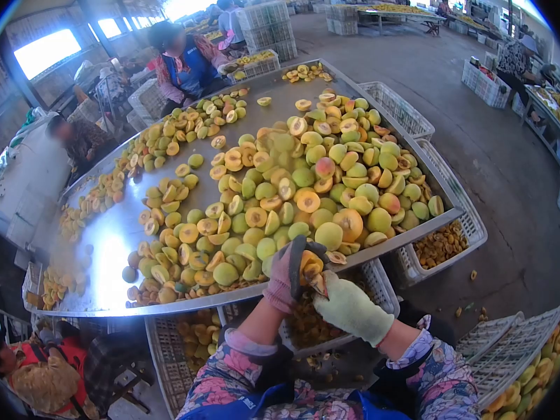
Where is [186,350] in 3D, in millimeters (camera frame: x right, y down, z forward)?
(-410, 623, 729)

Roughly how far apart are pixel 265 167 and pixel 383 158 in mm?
347

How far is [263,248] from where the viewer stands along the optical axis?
0.478m

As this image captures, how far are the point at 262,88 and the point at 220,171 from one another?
59.6 cm

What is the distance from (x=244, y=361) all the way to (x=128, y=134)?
3073 millimetres

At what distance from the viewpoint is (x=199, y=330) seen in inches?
29.13

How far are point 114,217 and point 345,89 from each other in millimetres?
1259

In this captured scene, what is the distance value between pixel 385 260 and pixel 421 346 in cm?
59.8

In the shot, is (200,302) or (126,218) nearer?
(200,302)

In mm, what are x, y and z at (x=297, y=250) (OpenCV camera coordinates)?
(30, 68, 356)

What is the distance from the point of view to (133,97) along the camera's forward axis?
4.918 ft

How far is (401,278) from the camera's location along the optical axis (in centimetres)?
73.4

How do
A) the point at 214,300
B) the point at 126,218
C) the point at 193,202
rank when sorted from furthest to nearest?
the point at 126,218
the point at 193,202
the point at 214,300

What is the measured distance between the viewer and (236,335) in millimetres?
321

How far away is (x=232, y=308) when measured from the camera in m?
0.723

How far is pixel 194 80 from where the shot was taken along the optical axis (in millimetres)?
1119

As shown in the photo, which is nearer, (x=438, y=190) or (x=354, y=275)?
(x=438, y=190)

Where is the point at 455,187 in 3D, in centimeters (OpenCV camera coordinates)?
(72.1, -8.9, 66.0)

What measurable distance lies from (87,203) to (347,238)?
1.287 m

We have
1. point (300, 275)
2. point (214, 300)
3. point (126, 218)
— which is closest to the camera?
point (300, 275)

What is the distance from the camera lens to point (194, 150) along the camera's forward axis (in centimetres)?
85.1

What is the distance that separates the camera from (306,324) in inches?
26.20
